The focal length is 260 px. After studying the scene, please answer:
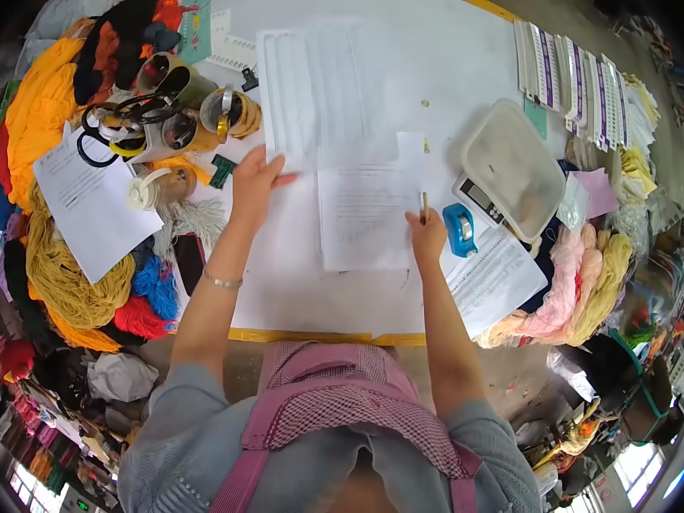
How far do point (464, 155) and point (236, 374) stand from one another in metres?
1.96

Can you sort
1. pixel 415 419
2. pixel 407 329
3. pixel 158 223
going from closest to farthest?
pixel 415 419 < pixel 158 223 < pixel 407 329

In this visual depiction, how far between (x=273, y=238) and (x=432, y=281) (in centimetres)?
33.8

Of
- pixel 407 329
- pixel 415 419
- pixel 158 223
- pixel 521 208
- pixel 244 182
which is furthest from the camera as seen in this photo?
pixel 407 329

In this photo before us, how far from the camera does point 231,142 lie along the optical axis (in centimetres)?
48.9

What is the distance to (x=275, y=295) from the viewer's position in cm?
61.1

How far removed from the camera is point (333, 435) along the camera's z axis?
19.7 cm

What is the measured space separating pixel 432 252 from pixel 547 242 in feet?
1.22

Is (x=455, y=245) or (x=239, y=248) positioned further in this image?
(x=455, y=245)

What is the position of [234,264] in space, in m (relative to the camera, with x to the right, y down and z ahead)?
(-0.151, 0.011, 0.349)

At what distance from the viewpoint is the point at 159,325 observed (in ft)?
1.74

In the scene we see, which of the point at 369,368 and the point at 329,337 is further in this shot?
the point at 329,337

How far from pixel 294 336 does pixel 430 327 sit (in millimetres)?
368

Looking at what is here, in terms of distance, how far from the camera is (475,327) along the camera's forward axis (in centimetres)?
65.8

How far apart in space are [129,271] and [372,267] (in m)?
0.54

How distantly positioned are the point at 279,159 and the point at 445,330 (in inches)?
15.51

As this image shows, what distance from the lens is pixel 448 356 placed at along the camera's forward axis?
384 mm

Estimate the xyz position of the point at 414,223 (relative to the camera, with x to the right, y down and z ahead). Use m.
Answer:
(0.147, -0.068, 0.519)

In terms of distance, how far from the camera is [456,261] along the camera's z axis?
611mm

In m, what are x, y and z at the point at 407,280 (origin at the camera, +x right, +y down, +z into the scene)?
(0.158, 0.057, 0.620)

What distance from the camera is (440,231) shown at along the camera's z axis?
0.50 meters

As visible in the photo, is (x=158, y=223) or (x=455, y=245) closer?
(x=158, y=223)

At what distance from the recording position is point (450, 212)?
1.739ft
